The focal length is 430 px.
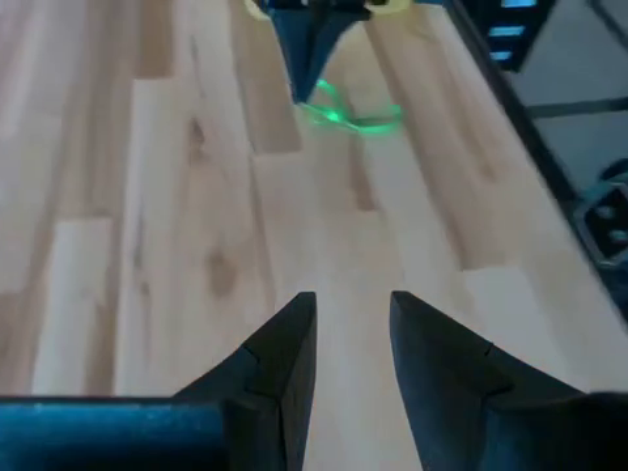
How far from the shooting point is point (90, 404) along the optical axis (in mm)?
35

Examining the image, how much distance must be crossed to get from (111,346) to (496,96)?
36.4 cm

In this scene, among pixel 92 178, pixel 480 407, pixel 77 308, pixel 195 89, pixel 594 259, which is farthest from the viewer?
pixel 195 89

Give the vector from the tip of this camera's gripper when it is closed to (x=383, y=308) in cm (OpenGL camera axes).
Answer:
(3.3, -2.6, -15.8)

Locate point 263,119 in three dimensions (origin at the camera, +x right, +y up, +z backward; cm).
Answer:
(-4.1, 9.5, -34.9)

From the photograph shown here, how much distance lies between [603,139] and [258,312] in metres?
1.704

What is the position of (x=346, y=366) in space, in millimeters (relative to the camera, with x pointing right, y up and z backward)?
(19, -77, -247)

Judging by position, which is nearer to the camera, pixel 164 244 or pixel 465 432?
pixel 465 432

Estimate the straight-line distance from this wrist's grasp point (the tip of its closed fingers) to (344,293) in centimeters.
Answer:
16.3

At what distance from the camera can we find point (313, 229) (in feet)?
0.970

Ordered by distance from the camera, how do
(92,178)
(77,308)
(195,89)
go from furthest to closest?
(195,89) > (92,178) > (77,308)

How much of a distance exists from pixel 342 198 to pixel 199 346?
141mm

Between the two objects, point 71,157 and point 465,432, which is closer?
point 465,432

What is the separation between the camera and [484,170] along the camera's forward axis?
13.05 inches

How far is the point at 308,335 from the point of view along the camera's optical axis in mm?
80

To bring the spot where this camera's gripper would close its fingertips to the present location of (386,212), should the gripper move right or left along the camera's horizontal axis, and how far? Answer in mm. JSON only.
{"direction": "right", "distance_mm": 41}

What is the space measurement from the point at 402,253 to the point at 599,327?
0.133 m

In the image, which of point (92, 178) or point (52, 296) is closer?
point (52, 296)

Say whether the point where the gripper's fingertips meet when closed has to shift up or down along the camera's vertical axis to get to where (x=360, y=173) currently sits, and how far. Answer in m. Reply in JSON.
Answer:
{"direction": "up", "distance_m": 0.067}

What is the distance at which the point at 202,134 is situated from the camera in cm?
33.8

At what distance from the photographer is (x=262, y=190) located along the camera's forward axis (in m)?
0.312

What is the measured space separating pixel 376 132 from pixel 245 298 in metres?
0.175

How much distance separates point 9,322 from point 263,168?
0.190 metres

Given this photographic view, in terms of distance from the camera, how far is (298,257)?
0.284 m

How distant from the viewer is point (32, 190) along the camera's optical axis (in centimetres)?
30.2

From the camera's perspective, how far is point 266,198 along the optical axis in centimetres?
30.8

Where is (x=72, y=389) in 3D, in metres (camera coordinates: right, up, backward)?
(-0.133, -0.085, -0.233)
